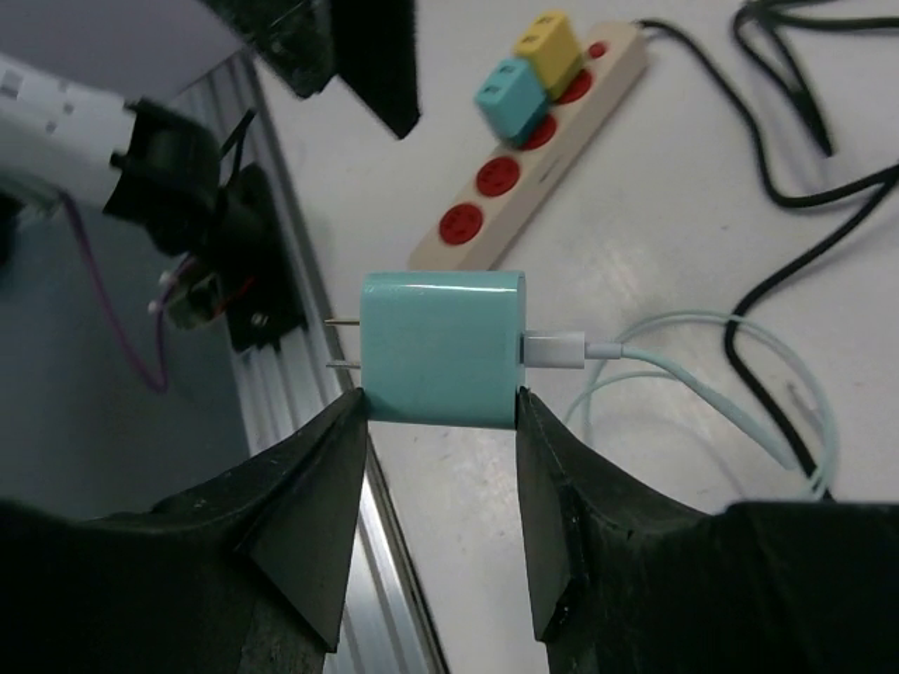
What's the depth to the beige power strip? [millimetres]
397
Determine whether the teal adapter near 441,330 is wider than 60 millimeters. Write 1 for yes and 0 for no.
0
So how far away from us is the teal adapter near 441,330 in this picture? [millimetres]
141
